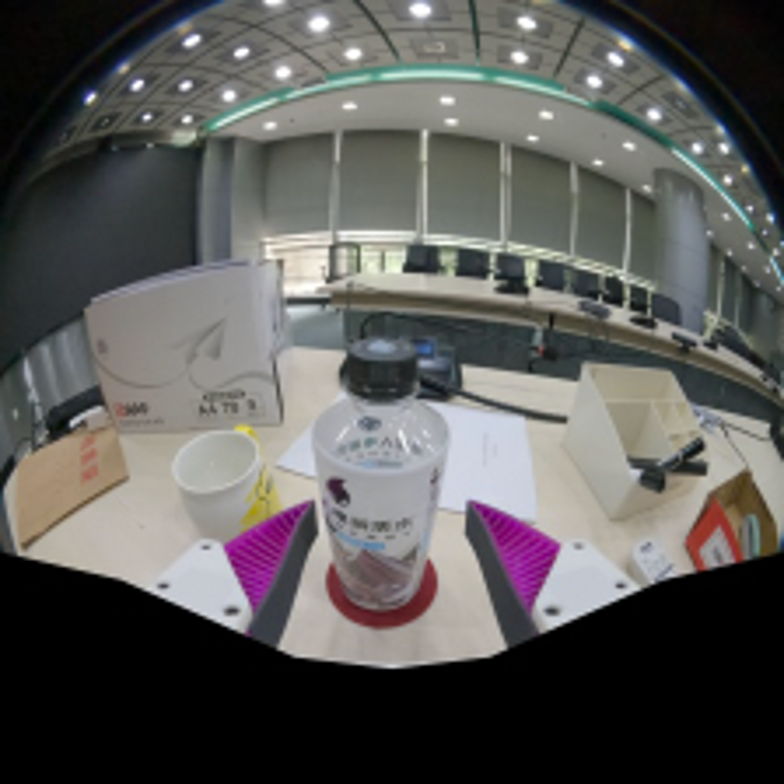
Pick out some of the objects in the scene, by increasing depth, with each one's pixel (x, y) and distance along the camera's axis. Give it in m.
red round coaster: [369, 617]; 0.181 m
white mug: [215, 474]; 0.249 m
beige desk organizer: [621, 414]; 0.314 m
small white box: [194, 348]; 0.319 m
white paper sheet: [491, 453]; 0.366 m
black electronic device: [593, 309]; 1.441 m
black office chair: [418, 257]; 4.057 m
black office chair: [547, 274]; 4.119 m
black office chair: [586, 285]; 4.153 m
black office chair: [474, 264]; 4.164 m
black office chair: [614, 288]; 4.168 m
black office chair: [638, 299]; 4.184 m
black office chair: [509, 271]; 4.272 m

